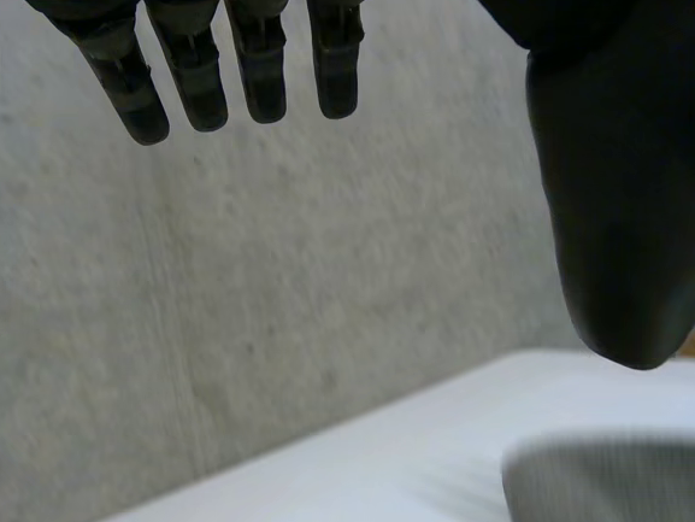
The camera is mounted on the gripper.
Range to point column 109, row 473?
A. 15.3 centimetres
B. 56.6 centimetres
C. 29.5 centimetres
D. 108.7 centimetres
B. 56.6 centimetres
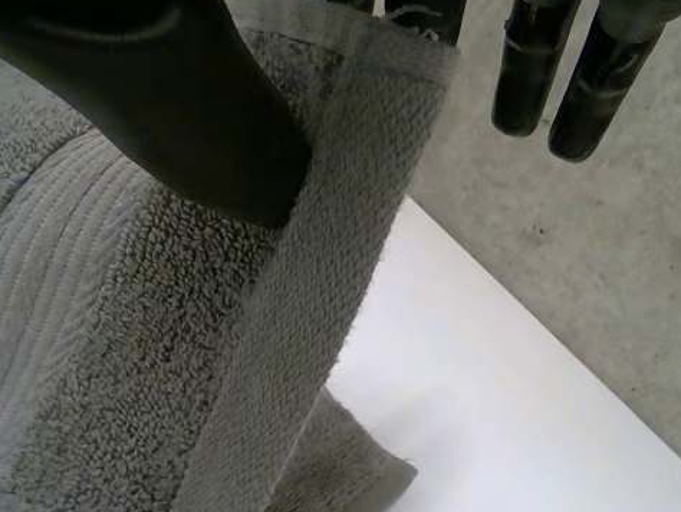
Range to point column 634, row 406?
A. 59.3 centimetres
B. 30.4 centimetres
A. 59.3 centimetres
